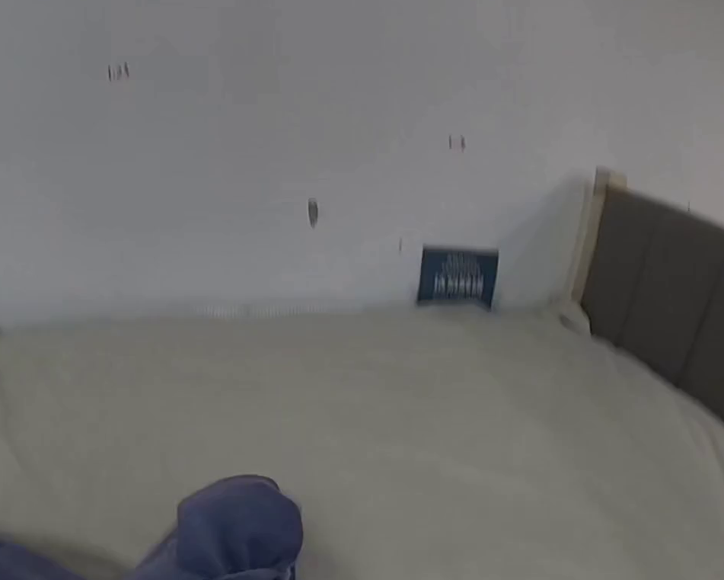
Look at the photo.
Roughly how far is the spot at pixel (x=1, y=328) from the spot at pixel (x=238, y=392) in the actual scene (cm)?
56.4 cm

What is the distance between the spot at pixel (x=587, y=192) and the spot at pixel (x=455, y=109), measured point to point (cm)?
34.7 cm

In three-dimensional space, how far apart are the spot at pixel (x=285, y=402) and the spot at pixel (x=113, y=313) (cm)?
48.6 cm

From the camera, how far is the spot at pixel (x=352, y=383) (cm)?
55.6 cm

I wonder if the spot at pixel (x=285, y=402) is further away from the camera than the spot at pixel (x=1, y=328). Write 1 for yes and 0 for no.
0

How far away does the spot at pixel (x=238, y=392) sit from the point where this was shot (cm)?
50.7 cm

